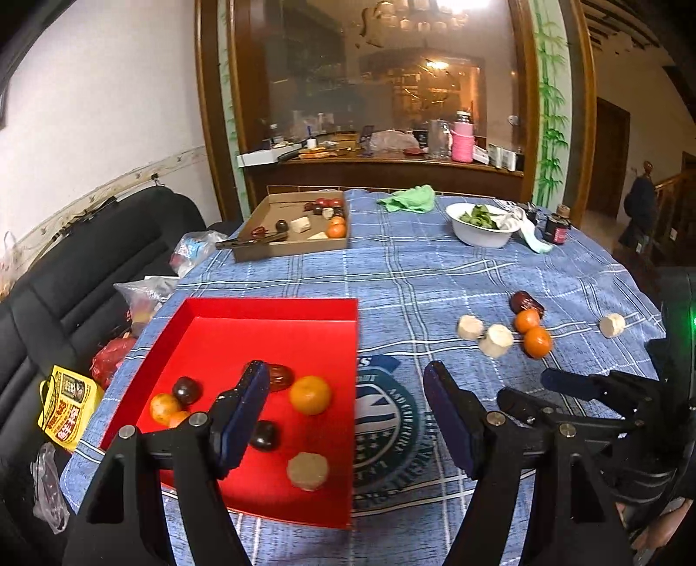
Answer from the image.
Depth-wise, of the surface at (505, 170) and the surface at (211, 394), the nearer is the surface at (211, 394).
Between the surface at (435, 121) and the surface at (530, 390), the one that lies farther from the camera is the surface at (435, 121).
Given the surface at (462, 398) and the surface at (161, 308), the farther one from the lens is the surface at (161, 308).
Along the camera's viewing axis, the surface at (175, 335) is 284mm out.
